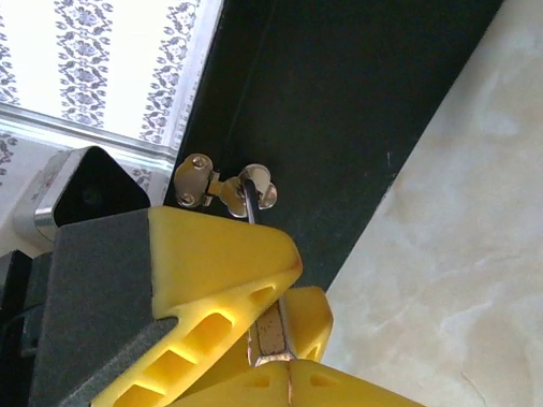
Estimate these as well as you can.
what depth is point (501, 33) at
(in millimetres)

Approx. 136 mm

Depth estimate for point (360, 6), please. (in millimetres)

Approx. 128 mm

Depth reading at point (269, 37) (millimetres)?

Approx. 129 mm

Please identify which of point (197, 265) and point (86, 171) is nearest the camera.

Point (197, 265)

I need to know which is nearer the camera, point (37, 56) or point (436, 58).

Point (436, 58)

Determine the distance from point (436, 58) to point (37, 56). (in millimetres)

Approx. 658 mm

